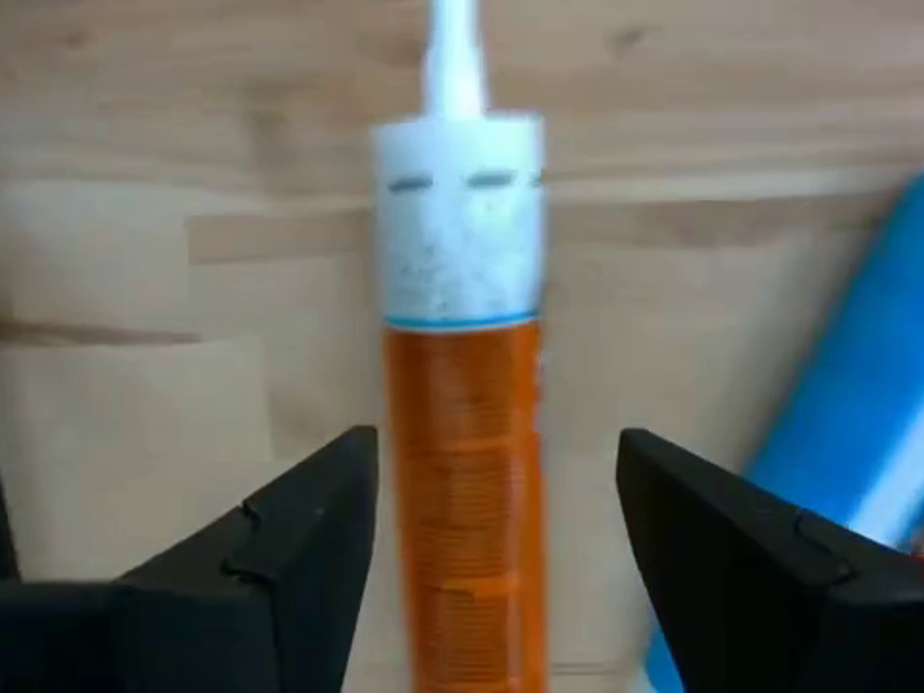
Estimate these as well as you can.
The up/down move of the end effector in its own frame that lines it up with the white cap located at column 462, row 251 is 1 in up.
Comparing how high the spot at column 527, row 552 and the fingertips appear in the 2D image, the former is lower.
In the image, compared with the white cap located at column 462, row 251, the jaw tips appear lower.
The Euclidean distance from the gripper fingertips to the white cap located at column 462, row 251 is 3 in.
